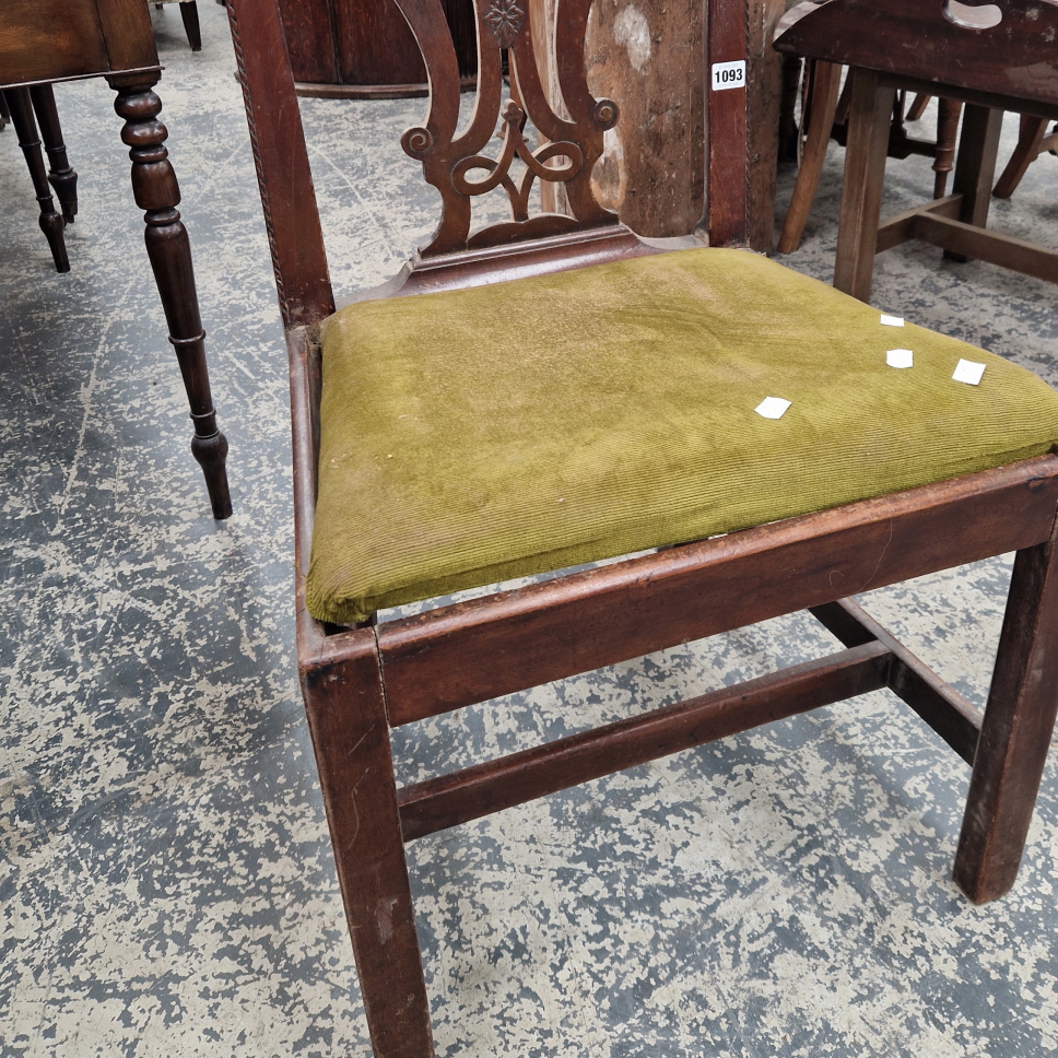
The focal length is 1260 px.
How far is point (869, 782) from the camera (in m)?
1.06
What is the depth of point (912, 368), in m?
0.83
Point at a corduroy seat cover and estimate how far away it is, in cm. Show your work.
Location: (629, 421)
Endpoints: (320, 460), (1042, 381)
Size in pixels = √((1042 - 320)² + (460 - 381)²) = 726 px
Actual size ≈ 45.0 cm
Distance from the camera = focal length · actual size / size in pixels = 1260 · 45.0 / 726 = 78.1 cm
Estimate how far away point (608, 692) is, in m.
1.17
